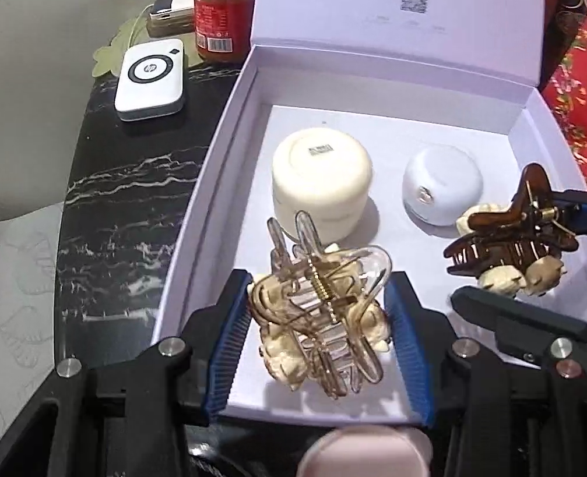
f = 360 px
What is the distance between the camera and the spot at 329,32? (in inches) 8.4 inches
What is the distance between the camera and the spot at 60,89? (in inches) 15.8 inches
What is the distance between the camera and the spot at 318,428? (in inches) 6.3 inches
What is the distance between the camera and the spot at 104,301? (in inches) 7.5 inches
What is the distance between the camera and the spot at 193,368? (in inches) 3.1 inches
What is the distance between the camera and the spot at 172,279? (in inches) 5.4 inches
